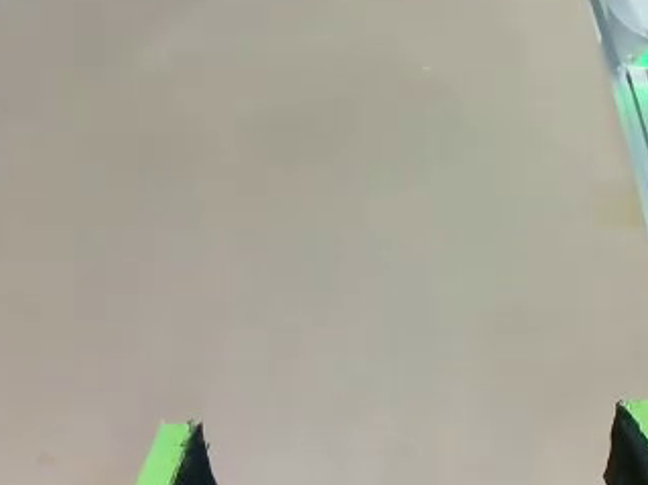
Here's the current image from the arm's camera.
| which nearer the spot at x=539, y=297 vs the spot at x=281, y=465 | The spot at x=281, y=465. |
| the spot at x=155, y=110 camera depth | 22.9 inches. |
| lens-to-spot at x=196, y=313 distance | 19.0 inches. |
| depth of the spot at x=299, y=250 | 20.2 inches. |
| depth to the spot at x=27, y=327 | 18.6 inches. |
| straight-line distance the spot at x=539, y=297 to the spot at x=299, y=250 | 6.7 inches. |
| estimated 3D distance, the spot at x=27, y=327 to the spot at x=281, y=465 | 7.7 inches. |
